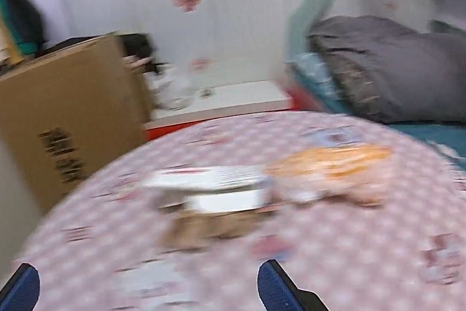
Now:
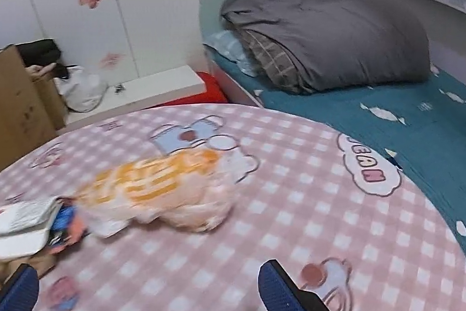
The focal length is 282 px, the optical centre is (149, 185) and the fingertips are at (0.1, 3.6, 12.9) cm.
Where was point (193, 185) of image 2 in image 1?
[374, 170]
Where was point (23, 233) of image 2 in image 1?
[233, 191]
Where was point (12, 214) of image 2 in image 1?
[215, 175]
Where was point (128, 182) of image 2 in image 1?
[326, 161]
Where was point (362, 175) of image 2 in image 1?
[455, 184]
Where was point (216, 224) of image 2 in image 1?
[384, 202]
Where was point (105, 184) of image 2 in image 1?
[302, 161]
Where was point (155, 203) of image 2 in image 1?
[345, 180]
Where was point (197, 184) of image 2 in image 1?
[376, 169]
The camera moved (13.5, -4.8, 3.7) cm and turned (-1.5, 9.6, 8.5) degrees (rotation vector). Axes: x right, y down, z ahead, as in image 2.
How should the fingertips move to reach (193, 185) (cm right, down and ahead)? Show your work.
In image 1: (374, 170)
Lens distortion: too large to triangulate
Depth ≈ 18.1 cm
Right of the camera = (x − centre x) × depth ÷ focal length = (193 − 149) × 18.1 ÷ 282 = 2.8 cm
Down from the camera = (y − centre y) × depth ÷ focal length = (185 − 185) × 18.1 ÷ 282 = 0.0 cm
From the fingertips = (right, down, depth) − fingertips = (2.8, 0.0, 18.1) − (0.1, 3.6, 12.9) = (2.7, -3.6, 5.2) cm
Between the fingers? no
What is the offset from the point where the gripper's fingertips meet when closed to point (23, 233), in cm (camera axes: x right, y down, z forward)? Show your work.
In image 1: (233, 191)
Lens distortion: too large to triangulate
Depth ≈ 20.9 cm
Right of the camera ≈ -10.1 cm
Down from the camera ≈ 3.8 cm
From the fingertips = (right, down, depth) − fingertips = (-10.1, 3.8, 20.9) − (0.1, 3.6, 12.9) = (-10.2, 0.2, 8.0) cm
Between the fingers? no
